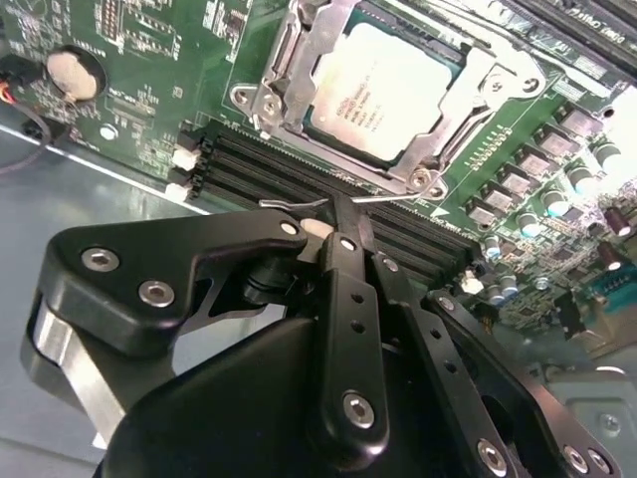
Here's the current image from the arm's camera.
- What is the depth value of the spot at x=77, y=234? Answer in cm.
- Roughly 7.3 cm from the viewpoint.
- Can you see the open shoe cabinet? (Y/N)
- N
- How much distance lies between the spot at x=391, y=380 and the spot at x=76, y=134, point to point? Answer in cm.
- I'd say 18.8 cm.
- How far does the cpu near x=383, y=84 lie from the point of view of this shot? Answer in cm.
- Its depth is about 14.3 cm.
